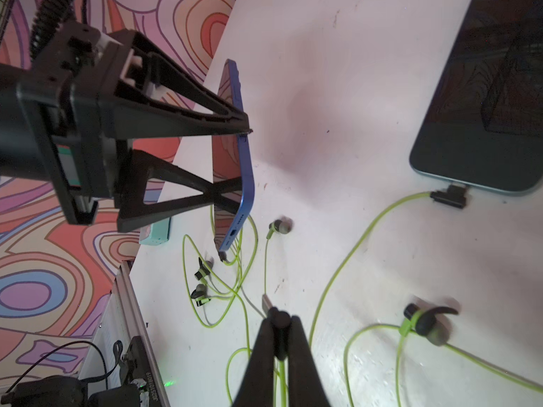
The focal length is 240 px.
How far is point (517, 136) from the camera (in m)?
0.14
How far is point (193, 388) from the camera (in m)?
0.29
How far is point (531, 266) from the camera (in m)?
0.13
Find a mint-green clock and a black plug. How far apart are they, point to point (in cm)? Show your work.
Mint-green clock: at (156, 235), depth ~ 41.5 cm
Black plug: at (450, 198), depth ~ 15.8 cm
Difference across the image ~ 34.1 cm
Depth difference = 41.5 - 15.8 = 25.7 cm
Straight-line distance = sqrt(difference across the image**2 + depth difference**2) = sqrt(34.1**2 + 25.7**2) = 42.7 cm
